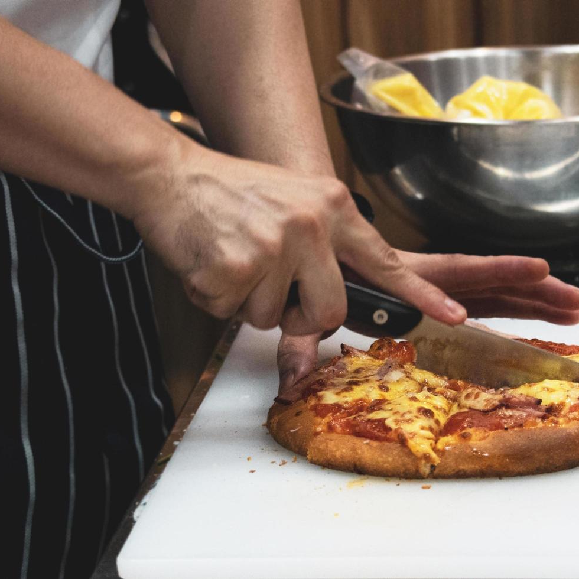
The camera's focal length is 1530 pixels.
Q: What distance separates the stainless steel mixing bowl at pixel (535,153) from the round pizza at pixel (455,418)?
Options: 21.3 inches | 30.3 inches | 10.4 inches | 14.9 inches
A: 10.4 inches
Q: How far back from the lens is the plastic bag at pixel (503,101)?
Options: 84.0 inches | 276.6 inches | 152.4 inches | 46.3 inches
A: 46.3 inches
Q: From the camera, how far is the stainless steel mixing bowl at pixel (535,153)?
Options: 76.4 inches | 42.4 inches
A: 42.4 inches
